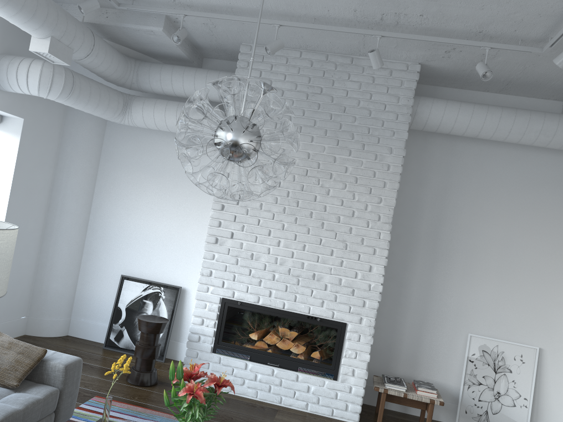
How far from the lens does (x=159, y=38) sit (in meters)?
4.50

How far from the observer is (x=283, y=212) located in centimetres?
447

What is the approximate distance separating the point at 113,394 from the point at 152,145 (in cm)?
258

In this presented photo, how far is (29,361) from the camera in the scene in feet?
9.70

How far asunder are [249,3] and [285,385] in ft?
10.6

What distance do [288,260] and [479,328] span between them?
6.48 feet

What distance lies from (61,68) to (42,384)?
2626 mm

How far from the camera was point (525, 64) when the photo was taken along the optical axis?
13.1 ft

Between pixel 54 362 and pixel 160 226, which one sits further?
pixel 160 226

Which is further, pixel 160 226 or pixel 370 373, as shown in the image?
pixel 160 226

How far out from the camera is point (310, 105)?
14.7ft

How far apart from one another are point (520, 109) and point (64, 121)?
4486mm

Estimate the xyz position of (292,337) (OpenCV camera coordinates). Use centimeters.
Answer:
(10, 114, 442)

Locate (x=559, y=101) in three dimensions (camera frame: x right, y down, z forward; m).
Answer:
(2.66, -1.05, 4.70)

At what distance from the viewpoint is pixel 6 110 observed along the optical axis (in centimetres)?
437

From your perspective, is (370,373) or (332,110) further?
(370,373)

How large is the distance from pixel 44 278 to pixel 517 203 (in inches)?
190

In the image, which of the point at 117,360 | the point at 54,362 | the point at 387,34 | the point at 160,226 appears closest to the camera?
the point at 54,362

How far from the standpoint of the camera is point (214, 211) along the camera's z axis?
4586mm

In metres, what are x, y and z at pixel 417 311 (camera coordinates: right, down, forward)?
(1.33, 0.99, 4.82)

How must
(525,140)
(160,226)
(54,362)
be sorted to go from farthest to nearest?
(160,226)
(525,140)
(54,362)

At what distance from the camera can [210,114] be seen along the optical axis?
6.90 feet

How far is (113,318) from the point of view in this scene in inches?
204
